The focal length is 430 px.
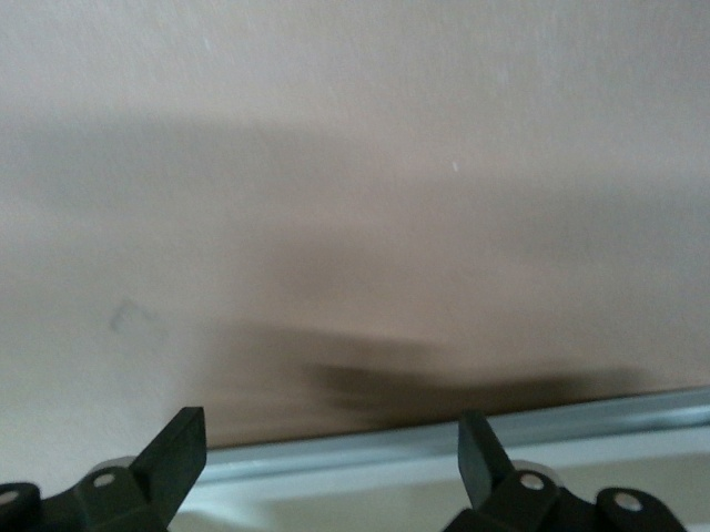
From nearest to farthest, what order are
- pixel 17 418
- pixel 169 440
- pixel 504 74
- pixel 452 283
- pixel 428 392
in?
pixel 169 440
pixel 504 74
pixel 452 283
pixel 428 392
pixel 17 418

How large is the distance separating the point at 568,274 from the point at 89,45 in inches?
7.76

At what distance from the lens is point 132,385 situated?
0.206m

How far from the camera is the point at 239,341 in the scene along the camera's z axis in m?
0.193

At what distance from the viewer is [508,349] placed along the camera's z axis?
7.34 inches

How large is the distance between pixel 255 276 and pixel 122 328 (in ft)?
0.229

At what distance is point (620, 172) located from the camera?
0.509 feet

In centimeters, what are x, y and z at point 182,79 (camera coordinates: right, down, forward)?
(-6.3, -6.8, 15.2)

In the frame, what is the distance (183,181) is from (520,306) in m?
0.145

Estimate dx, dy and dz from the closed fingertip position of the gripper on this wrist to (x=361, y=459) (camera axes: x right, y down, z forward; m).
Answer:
(0.011, 0.023, 0.029)

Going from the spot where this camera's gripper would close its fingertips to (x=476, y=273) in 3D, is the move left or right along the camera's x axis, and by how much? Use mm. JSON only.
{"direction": "right", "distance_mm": 58}

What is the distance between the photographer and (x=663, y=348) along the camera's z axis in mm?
182

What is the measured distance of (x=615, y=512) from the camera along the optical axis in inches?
3.68

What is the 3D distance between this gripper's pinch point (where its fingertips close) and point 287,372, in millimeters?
43

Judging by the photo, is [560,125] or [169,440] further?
[560,125]

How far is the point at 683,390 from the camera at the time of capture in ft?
0.622

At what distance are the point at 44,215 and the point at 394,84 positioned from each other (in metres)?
0.150

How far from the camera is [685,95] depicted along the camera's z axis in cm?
14.4

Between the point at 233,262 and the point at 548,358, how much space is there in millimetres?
142

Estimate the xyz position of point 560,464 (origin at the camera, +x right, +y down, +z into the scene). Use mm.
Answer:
(87, 83, 183)

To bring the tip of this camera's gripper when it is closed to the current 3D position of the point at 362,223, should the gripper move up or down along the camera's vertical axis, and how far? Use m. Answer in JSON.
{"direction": "up", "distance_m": 0.081}

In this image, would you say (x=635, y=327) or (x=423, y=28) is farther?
(x=635, y=327)

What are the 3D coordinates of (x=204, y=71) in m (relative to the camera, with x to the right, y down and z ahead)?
(-0.054, -0.070, 0.150)

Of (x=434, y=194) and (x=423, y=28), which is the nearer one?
(x=423, y=28)

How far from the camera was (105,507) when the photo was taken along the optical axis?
0.093 m

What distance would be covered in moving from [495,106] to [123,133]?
5.38 inches

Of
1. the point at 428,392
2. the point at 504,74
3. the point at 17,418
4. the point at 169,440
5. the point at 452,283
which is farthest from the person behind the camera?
the point at 17,418
